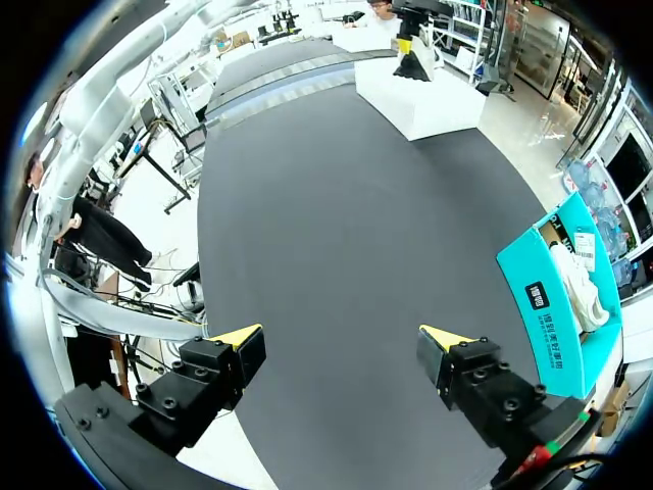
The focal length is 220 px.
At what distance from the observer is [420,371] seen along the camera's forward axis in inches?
13.53

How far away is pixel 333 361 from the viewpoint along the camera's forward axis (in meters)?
0.372

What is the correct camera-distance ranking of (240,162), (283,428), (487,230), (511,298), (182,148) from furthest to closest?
(182,148), (240,162), (487,230), (511,298), (283,428)

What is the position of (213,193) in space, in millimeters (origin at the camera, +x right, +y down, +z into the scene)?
(-404, -182, 574)

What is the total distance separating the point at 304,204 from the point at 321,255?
14.2 centimetres

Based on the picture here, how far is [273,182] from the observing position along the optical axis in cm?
55.0

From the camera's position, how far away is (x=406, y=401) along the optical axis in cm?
32.4

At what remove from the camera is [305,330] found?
1.314ft

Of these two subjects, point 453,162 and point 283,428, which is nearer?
point 283,428

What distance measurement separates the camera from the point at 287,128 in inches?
25.32

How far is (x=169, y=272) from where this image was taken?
55.06 inches

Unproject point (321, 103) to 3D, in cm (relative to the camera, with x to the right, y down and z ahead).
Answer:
(-7.6, -56.8, 68.2)

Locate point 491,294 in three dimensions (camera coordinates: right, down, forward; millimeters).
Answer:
(324, 94, 376)

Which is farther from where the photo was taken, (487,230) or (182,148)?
(182,148)

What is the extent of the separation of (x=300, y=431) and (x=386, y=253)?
0.423 m

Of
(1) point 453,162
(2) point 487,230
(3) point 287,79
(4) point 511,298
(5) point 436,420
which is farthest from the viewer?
(3) point 287,79

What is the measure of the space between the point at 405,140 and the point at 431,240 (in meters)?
0.326

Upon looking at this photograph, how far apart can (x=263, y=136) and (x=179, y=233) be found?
1.505 meters

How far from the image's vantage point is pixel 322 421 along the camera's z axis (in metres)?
0.326

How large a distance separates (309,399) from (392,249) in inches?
13.93

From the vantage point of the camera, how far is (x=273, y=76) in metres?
0.911

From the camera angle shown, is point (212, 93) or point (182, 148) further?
point (182, 148)

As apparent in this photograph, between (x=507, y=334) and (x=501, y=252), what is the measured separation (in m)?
0.183
